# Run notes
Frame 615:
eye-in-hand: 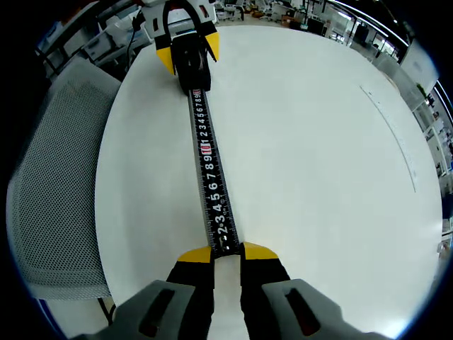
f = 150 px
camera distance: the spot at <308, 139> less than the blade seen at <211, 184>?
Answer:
no
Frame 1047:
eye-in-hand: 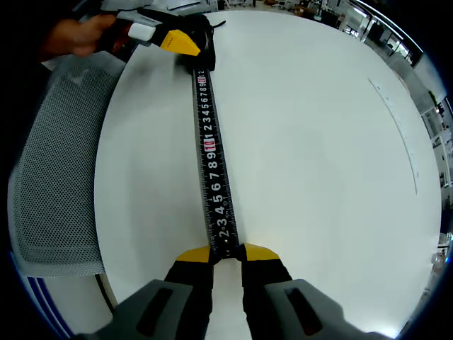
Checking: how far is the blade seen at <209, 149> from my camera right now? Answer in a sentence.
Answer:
The distance between the lens and the blade seen at <209, 149> is 133 millimeters.
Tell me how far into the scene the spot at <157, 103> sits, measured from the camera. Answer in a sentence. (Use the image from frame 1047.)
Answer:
As far as I can tell, the spot at <157, 103> is 168 millimeters from the camera.
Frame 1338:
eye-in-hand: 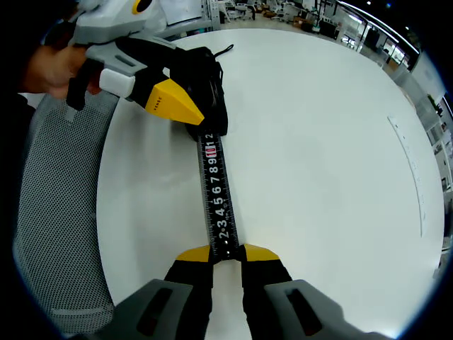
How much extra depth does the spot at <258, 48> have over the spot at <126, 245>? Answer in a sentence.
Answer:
Taking the spot at <126, 245> as the reference, the spot at <258, 48> is farther away by 116 millimeters.
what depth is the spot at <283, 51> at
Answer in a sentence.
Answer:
From the lens, the spot at <283, 51> is about 237 millimeters away.
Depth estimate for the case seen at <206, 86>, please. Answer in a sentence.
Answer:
In camera coordinates, the case seen at <206, 86> has a depth of 111 millimeters.
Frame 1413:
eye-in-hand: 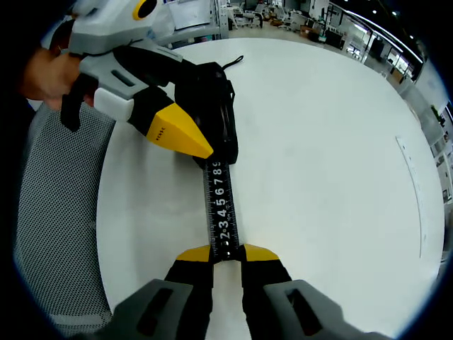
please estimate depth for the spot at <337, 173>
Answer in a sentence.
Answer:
The camera is separated from the spot at <337, 173> by 144 millimeters.
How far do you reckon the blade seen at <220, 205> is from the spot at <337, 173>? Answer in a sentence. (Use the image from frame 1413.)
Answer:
distance from the blade seen at <220, 205> to the spot at <337, 173> is roughly 141 millimeters
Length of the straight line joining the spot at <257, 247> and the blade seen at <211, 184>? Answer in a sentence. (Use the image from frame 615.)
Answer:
The blade seen at <211, 184> lies at a distance from the spot at <257, 247> of about 68 millimeters.
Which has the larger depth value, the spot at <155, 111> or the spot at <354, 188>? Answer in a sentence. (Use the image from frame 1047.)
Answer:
When the spot at <155, 111> and the spot at <354, 188> are compared by camera distance, the farther is the spot at <155, 111>.
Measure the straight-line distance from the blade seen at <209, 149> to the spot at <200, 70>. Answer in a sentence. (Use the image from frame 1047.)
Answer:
The distance of the blade seen at <209, 149> from the spot at <200, 70> is about 128 millimeters.
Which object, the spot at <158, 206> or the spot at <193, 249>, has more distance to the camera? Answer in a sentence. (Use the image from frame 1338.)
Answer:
Of the spot at <158, 206> and the spot at <193, 249>, the camera is farther from the spot at <158, 206>.
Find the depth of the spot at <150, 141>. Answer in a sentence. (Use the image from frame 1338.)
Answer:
The spot at <150, 141> is at a depth of 169 millimeters.
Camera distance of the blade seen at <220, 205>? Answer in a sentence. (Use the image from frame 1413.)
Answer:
Looking through the camera, the blade seen at <220, 205> is about 124 millimeters away.
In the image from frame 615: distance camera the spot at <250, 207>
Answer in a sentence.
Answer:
The spot at <250, 207> lies at roughly 136 millimeters from the camera.
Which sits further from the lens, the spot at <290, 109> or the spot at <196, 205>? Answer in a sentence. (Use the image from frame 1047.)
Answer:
Out of the spot at <196, 205> and the spot at <290, 109>, the one further from the camera is the spot at <290, 109>.
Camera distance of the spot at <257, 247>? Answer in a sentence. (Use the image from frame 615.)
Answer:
The distance from the camera to the spot at <257, 247> comes out to 95 millimeters.
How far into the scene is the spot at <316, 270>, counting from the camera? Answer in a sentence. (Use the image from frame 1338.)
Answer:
The depth of the spot at <316, 270> is 108 millimeters.
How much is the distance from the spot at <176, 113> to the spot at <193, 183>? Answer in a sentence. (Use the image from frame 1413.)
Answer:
The vector from the spot at <176, 113> to the spot at <193, 183> has a length of 79 millimeters.
